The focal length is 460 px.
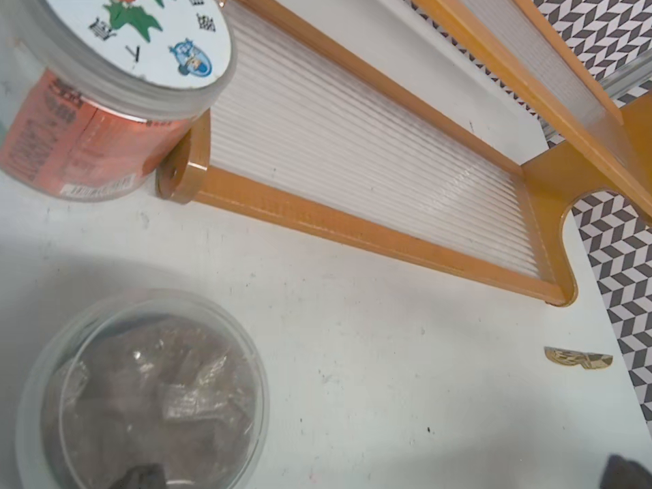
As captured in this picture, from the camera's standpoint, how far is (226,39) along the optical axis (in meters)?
0.213

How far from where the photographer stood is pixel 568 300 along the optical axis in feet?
1.788

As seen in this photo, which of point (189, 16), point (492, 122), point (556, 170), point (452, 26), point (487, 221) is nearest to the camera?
point (189, 16)

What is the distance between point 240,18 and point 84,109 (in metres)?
0.216

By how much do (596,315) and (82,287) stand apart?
0.701 m

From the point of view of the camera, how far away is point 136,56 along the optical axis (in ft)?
0.573

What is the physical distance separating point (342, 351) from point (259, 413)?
128mm

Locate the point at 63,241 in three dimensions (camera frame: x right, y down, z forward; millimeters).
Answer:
(-121, -2, 223)

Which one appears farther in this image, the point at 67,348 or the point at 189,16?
the point at 189,16

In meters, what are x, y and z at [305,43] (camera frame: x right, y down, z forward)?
(-0.015, -0.169, 0.401)

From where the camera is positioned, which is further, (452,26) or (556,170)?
(556,170)

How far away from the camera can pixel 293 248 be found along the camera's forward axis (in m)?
0.319

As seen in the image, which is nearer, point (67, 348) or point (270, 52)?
point (67, 348)

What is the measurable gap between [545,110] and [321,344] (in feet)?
0.671

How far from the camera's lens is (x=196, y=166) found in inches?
9.41

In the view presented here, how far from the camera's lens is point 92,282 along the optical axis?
225mm

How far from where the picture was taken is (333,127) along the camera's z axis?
0.390 metres

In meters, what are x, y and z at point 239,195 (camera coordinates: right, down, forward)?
(-0.049, -0.027, 0.272)

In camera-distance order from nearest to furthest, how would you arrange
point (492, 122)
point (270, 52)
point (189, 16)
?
point (189, 16)
point (270, 52)
point (492, 122)

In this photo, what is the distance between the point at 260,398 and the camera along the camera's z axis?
19.3cm

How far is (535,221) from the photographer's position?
0.586 m

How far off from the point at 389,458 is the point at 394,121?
29.5cm

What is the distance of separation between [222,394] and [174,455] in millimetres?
25
